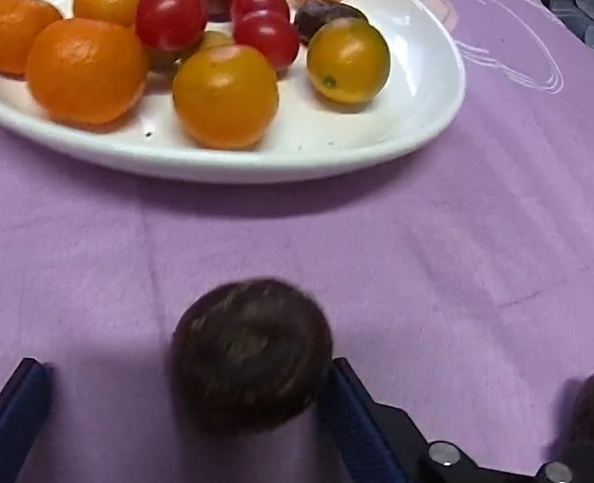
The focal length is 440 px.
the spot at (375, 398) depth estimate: 4.9 inches.
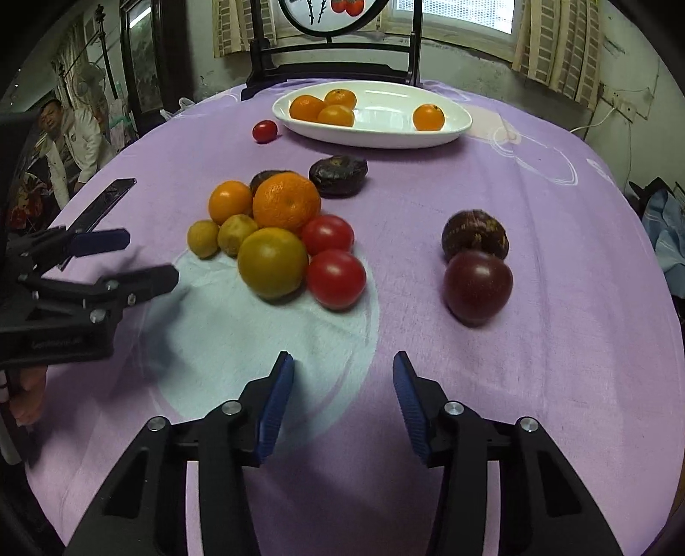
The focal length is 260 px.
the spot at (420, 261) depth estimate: 6.4 inches.
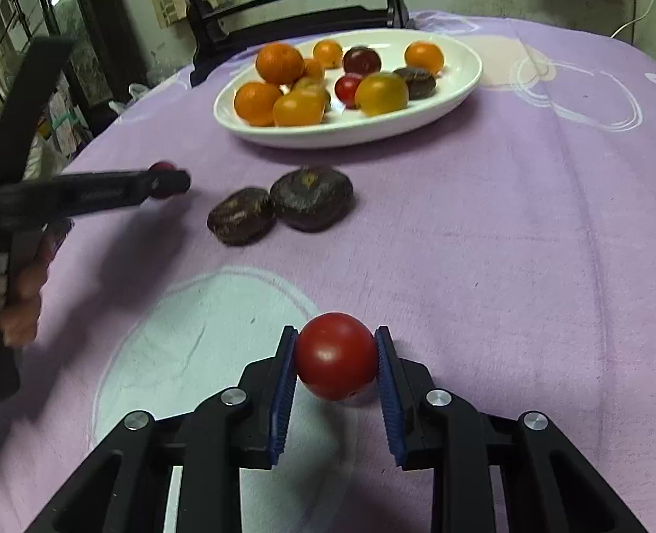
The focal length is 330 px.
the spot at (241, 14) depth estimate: 37.3 inches.
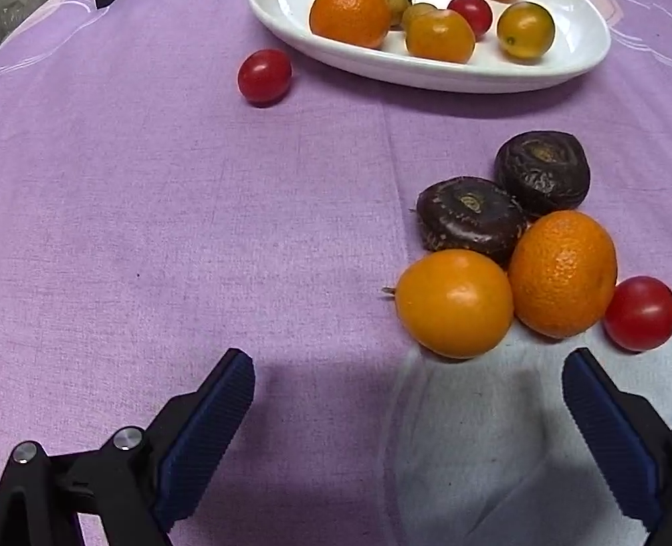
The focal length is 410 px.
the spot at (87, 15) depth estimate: 11.8 inches.
